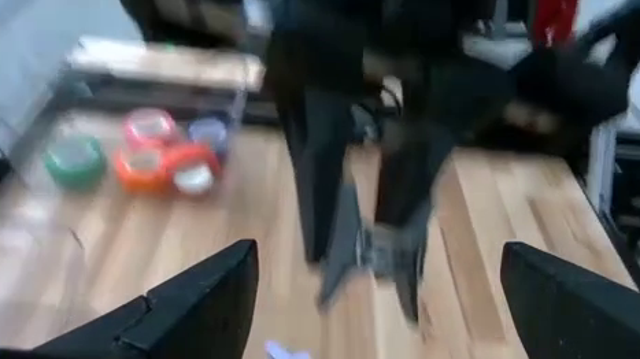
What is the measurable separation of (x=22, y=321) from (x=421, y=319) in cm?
36.6

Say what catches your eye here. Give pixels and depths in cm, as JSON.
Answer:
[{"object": "tape rolls", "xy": [150, 155], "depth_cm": 53.9}]

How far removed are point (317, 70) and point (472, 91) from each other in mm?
54

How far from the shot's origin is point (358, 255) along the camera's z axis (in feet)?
0.43

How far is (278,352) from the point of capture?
1.230 feet

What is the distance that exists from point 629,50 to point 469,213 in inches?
11.29

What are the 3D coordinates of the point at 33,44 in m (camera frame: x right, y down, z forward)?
(-1.480, -0.697, 2.384)

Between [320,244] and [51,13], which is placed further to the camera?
[51,13]

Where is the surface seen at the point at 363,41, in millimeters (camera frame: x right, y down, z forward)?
(14, -44, 144)

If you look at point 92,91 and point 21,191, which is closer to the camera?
point 21,191

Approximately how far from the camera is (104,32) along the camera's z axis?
257.3 centimetres

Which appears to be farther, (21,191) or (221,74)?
(221,74)

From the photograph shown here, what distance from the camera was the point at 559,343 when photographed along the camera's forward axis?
81 mm

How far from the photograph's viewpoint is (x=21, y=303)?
16.20 inches

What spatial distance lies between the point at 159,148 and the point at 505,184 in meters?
0.46

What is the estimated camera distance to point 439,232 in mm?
526

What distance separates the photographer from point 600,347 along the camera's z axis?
0.07 metres

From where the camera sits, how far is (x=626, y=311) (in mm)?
67
